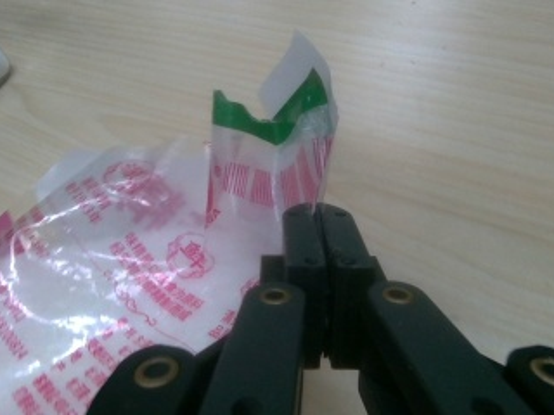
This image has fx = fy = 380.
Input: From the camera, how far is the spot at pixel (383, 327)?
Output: 6.2 centimeters.
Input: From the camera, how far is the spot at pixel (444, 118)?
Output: 20.2 centimeters.
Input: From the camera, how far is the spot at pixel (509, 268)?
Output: 15.3 centimeters.
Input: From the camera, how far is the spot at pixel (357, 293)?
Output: 7.6 centimeters.
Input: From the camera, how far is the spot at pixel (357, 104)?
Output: 21.6 centimeters.
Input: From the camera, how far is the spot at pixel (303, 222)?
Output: 9.4 centimeters.
